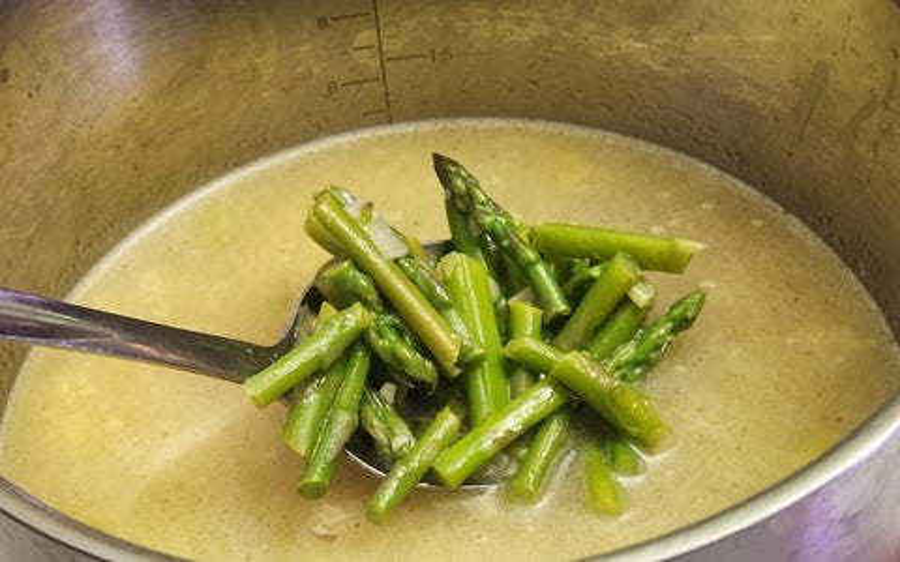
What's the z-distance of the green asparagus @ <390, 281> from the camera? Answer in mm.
453

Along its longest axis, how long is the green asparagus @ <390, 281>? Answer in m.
0.055

